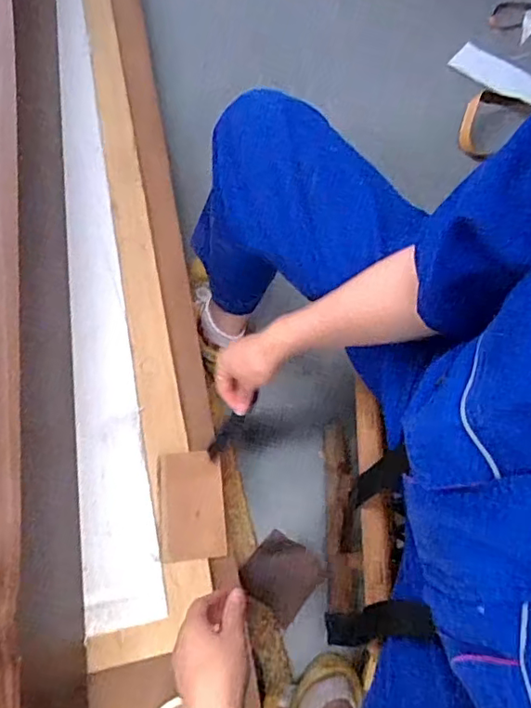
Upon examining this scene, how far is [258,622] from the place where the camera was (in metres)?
0.821

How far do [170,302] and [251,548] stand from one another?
0.395 meters

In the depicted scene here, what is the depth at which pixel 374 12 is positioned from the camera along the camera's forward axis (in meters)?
1.600

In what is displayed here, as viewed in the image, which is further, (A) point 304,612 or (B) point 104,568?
(A) point 304,612

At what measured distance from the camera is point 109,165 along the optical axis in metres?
0.870

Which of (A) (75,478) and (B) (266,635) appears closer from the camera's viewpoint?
(A) (75,478)

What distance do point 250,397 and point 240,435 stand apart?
24.9 cm

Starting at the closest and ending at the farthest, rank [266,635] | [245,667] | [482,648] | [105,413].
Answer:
1. [482,648]
2. [245,667]
3. [105,413]
4. [266,635]

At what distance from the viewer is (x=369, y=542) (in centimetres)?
57.2

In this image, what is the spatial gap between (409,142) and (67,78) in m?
1.456

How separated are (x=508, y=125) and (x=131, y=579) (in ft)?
3.799

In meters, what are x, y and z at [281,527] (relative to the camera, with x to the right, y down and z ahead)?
(0.025, 0.270, 0.863)

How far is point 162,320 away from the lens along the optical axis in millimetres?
786

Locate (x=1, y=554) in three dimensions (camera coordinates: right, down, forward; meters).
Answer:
(-0.185, 0.140, 0.387)

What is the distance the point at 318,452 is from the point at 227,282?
321 mm

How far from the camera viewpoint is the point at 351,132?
78.75 inches

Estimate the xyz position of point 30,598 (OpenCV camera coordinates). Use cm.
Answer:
(-26.7, 27.7, 62.8)

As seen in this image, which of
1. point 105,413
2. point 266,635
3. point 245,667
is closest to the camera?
point 245,667

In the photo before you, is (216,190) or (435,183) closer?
(216,190)

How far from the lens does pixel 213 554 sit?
2.188 ft

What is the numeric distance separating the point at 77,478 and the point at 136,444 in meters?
0.088

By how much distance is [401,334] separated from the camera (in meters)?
0.511

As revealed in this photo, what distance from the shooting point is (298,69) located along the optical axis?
1.868 meters
